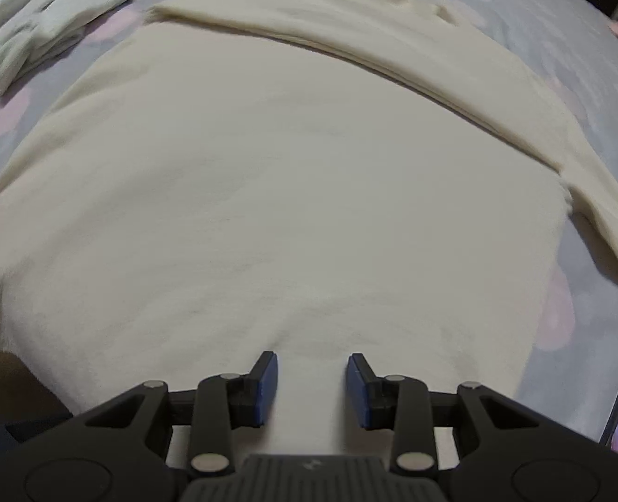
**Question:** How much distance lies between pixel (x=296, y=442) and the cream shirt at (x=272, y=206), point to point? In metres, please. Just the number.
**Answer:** 0.129

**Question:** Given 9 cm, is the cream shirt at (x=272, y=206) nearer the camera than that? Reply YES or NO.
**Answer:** NO.

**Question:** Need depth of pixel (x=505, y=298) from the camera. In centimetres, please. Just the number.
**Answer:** 19.3

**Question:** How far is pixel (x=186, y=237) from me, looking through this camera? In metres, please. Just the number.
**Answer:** 0.189

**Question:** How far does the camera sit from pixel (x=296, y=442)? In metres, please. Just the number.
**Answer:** 0.148

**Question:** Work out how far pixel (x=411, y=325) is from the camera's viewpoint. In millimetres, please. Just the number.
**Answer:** 180

